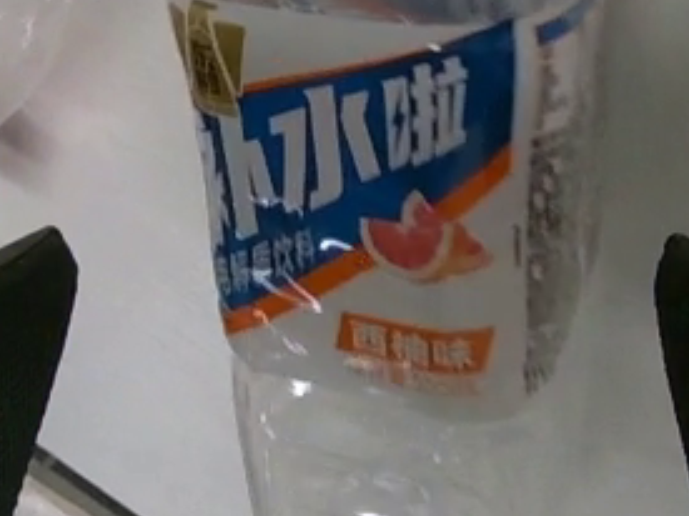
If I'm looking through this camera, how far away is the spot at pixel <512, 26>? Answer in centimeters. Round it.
12 cm.
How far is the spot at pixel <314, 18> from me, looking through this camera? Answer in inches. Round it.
5 in.
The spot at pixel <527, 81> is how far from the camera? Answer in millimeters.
125 mm.
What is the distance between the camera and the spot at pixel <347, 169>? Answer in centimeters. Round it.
14 cm.
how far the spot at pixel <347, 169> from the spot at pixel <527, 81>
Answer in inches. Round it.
1 in.
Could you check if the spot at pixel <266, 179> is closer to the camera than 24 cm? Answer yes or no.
Yes.
